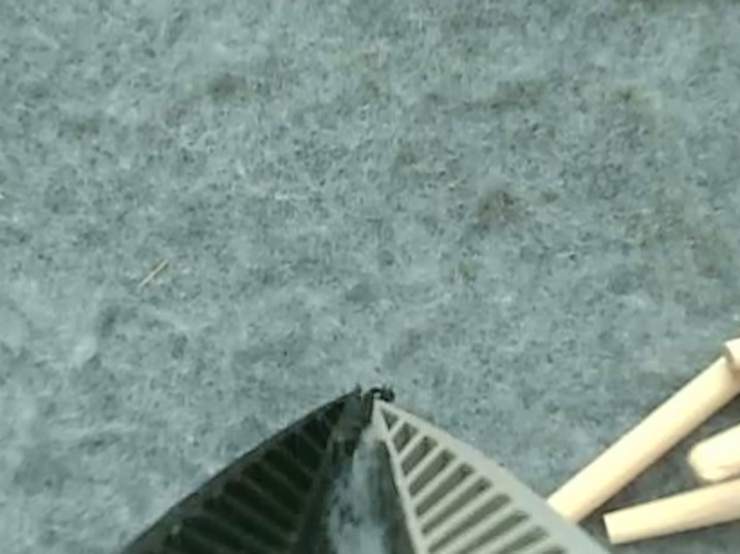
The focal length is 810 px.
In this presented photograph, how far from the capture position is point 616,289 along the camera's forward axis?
127 mm

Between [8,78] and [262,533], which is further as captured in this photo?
[8,78]

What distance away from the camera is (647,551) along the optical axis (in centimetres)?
12.3

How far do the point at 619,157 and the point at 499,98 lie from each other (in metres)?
0.022

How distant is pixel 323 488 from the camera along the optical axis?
0.106 meters

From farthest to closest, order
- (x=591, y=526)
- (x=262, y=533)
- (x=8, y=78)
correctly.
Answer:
(x=8, y=78), (x=591, y=526), (x=262, y=533)

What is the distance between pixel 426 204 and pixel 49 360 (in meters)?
0.069

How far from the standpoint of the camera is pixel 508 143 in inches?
5.19

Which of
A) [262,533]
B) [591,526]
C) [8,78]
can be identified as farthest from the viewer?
[8,78]

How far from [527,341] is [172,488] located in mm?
63

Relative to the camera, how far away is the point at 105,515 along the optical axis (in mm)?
135

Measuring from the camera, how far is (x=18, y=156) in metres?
0.144

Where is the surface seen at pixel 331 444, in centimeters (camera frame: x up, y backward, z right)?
(-2.3, -11.3, -0.5)

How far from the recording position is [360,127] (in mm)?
136

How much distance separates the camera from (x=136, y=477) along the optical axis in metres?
0.135

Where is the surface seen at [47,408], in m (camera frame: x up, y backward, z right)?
(-0.022, -0.139, -0.054)

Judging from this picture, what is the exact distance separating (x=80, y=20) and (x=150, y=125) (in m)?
0.023

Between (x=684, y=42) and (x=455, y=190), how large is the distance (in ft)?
0.140

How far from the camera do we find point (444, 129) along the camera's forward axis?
0.133 meters

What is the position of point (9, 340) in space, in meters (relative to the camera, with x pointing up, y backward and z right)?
(-0.011, -0.141, -0.062)

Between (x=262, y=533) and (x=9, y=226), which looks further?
(x=9, y=226)

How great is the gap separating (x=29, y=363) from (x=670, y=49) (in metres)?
0.118

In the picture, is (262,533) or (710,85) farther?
(710,85)
